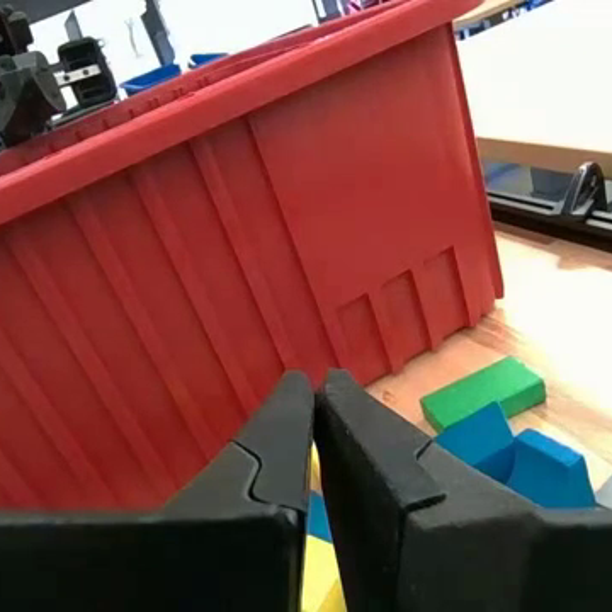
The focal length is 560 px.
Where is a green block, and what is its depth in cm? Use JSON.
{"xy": [505, 383], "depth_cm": 30.4}
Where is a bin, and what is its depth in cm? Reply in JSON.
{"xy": [14, 342], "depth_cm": 24.3}
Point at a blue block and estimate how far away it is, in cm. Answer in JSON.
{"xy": [551, 481], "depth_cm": 23.5}
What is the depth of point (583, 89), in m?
0.613
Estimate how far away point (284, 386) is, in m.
0.097
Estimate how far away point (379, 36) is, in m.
0.266
